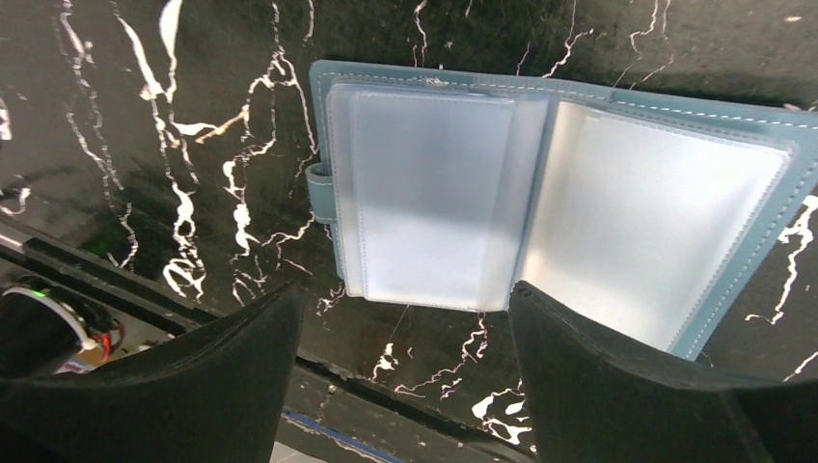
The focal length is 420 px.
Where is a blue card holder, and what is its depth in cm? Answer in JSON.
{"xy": [612, 195], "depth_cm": 13.4}
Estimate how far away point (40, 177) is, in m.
0.234
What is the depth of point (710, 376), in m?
0.067
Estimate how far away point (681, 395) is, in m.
0.055
